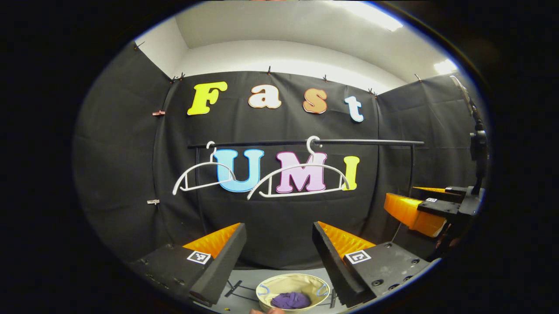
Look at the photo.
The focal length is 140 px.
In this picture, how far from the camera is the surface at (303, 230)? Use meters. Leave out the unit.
0.832
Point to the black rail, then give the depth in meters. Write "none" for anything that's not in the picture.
(358, 142), 0.369 m
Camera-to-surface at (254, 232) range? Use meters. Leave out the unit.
0.794
